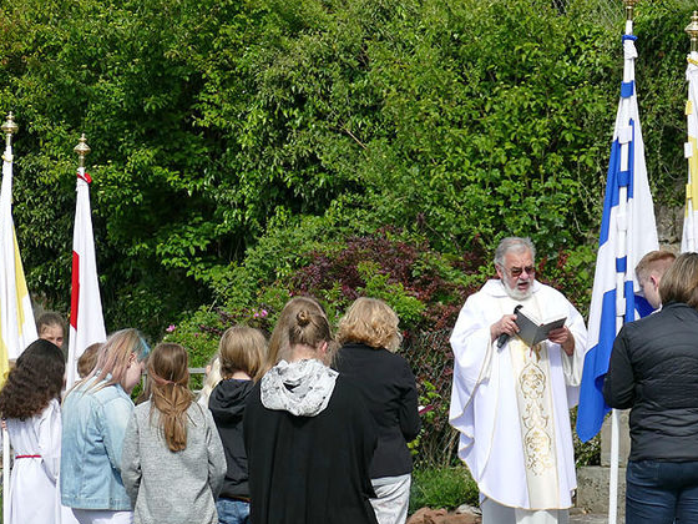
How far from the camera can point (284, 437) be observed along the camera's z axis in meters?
6.25

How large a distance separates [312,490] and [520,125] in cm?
741

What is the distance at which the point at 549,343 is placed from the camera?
29.0 feet

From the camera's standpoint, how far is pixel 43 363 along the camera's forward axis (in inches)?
312

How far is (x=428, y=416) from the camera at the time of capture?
11450mm

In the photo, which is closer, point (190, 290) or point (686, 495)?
point (686, 495)

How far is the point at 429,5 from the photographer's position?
46.0 feet

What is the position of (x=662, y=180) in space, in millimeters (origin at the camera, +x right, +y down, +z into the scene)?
(2801, -730, 12721)

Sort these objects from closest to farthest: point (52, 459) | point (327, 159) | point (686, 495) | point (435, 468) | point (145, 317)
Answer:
point (686, 495), point (52, 459), point (435, 468), point (327, 159), point (145, 317)

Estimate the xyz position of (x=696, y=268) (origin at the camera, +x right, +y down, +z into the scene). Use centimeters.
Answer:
(154, 3, 630)

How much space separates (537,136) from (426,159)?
3.48 ft

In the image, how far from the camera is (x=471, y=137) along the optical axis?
13.1 meters

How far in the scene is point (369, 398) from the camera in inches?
262

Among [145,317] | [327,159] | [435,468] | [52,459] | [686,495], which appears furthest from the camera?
[145,317]

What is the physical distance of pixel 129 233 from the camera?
664 inches

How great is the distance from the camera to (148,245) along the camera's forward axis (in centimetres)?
1650

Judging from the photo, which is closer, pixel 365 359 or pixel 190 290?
pixel 365 359

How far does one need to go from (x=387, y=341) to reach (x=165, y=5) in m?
9.51

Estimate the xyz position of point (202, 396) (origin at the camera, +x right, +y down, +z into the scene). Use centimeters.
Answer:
(-74, 67, 720)

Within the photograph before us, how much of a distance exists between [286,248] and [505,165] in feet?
7.72

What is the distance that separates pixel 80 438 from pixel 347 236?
6780mm

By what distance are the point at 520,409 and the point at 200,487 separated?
9.46 feet
